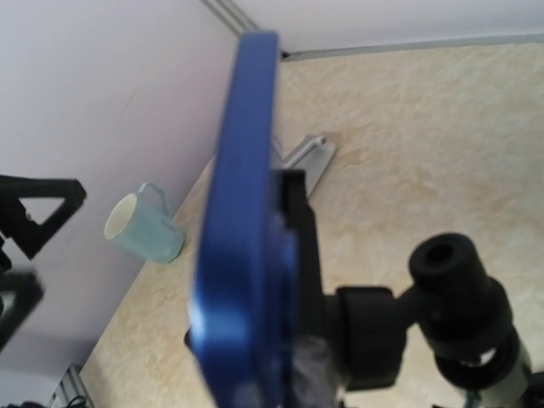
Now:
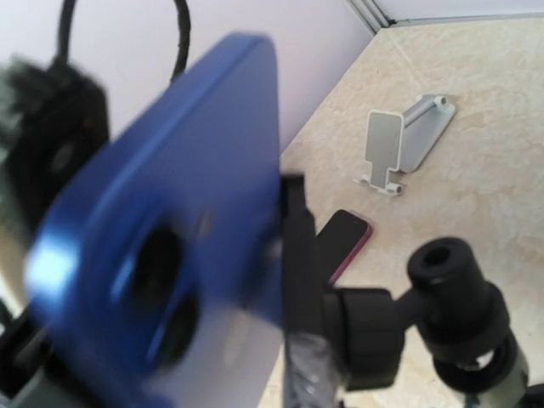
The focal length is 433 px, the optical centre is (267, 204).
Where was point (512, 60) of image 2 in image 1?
[387, 95]
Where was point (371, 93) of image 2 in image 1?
hidden
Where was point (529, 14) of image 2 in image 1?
[404, 45]
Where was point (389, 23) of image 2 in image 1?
[282, 56]
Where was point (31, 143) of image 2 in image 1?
out of view
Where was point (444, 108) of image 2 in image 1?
[326, 147]
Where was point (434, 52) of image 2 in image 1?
[319, 88]
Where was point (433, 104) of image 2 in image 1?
[315, 144]
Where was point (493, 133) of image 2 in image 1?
[369, 170]
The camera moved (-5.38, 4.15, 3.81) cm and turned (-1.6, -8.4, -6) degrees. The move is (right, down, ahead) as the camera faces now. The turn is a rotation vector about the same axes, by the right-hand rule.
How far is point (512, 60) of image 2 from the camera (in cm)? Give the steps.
In image 1: (387, 95)
Lens distortion: too large to triangulate
Depth by eye ≈ 49.2 cm
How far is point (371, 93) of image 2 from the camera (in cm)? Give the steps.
In image 1: hidden, so can't triangulate
Depth by eye ≈ 67.5 cm
